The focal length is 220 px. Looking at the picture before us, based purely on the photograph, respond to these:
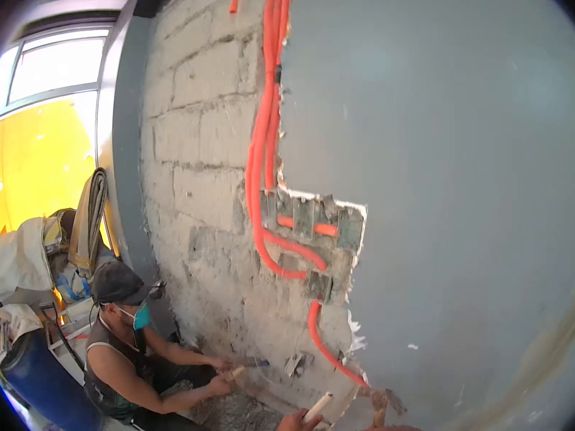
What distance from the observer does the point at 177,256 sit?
0.97 m

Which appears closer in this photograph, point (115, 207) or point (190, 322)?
point (115, 207)

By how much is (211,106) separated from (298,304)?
2.119ft

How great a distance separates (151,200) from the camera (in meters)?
1.03

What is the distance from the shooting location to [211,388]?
2.175 ft

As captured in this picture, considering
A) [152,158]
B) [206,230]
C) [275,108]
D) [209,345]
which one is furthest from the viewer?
[209,345]

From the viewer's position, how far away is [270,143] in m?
0.50

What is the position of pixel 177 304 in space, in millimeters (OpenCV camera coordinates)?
(-734, 580, 1242)

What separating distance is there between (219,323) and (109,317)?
60.8 centimetres

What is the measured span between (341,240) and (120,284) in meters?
0.66

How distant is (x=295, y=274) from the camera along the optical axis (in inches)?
23.80

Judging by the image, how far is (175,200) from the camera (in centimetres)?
83.8

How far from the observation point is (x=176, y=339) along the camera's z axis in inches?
52.51

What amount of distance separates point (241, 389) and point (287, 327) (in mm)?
819

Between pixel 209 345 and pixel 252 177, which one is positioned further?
pixel 209 345

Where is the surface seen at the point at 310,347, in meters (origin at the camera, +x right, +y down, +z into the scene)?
(0.070, 0.430, 0.625)

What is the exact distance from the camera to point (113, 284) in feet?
1.65

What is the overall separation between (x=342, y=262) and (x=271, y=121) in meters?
0.36

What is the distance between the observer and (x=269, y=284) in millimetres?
688

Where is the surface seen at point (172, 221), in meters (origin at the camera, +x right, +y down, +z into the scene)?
(-0.517, 0.025, 0.898)

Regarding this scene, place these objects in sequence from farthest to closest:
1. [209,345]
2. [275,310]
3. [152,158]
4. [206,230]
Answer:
[209,345]
[152,158]
[206,230]
[275,310]

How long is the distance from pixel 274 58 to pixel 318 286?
1.960ft

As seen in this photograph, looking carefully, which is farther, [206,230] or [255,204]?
[206,230]
